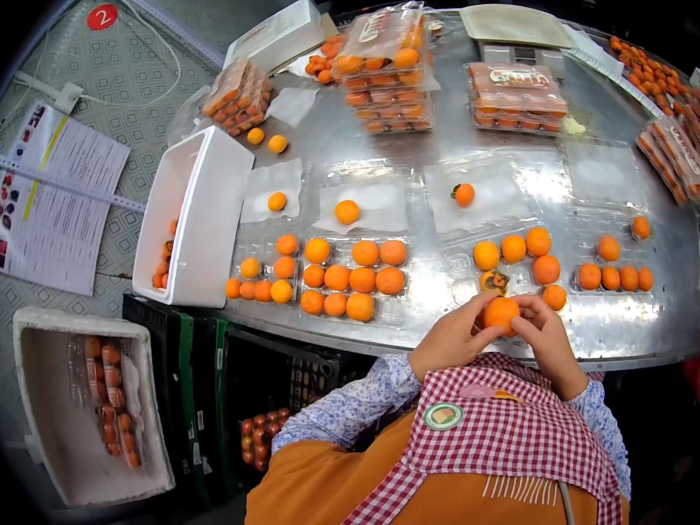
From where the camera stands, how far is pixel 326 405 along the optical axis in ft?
1.10

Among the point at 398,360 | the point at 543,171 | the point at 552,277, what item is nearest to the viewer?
the point at 398,360

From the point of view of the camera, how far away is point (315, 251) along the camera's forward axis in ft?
1.80

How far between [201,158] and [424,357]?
2.171 feet

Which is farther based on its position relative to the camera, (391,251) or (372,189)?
(372,189)

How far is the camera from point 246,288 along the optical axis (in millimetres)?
608

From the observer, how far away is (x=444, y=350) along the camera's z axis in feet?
0.98

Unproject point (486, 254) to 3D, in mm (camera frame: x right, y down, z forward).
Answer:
(232, -15, 416)

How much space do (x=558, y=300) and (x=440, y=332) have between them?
24.4cm

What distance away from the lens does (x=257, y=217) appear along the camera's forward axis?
0.69 meters

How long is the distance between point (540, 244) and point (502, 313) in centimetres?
18.5

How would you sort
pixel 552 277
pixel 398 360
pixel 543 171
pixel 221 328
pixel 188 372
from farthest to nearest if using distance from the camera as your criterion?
pixel 221 328 → pixel 188 372 → pixel 543 171 → pixel 552 277 → pixel 398 360

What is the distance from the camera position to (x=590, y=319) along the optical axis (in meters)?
0.35

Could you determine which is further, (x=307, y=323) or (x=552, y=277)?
(x=307, y=323)

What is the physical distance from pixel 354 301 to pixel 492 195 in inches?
13.43

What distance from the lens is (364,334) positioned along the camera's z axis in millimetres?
516

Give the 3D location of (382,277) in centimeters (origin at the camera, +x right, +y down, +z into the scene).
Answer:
(5.9, 2.7, 48.8)

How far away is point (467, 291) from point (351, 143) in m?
0.45

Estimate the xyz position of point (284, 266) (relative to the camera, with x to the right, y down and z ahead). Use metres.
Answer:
(-0.147, 0.009, 0.589)

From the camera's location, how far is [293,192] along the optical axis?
0.64 m

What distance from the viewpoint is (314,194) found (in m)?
0.63

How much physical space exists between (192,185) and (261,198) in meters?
0.20
